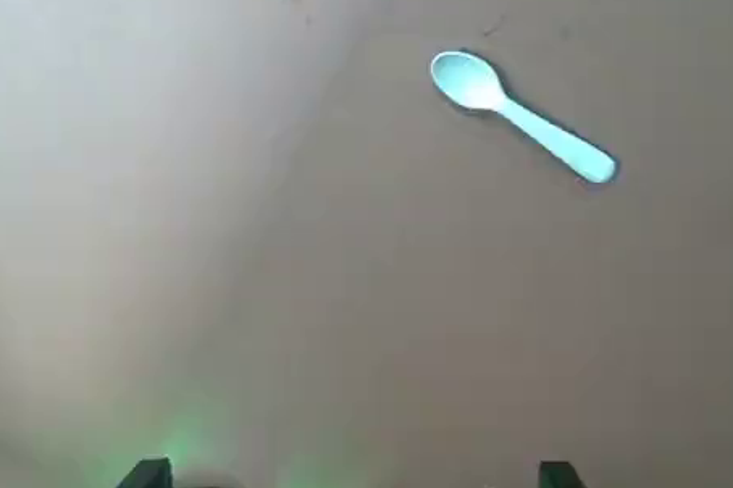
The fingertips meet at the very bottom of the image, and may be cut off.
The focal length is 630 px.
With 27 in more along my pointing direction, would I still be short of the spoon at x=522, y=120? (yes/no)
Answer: no
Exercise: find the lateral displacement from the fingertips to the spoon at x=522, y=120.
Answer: For the spoon at x=522, y=120: 9.9 cm to the right.
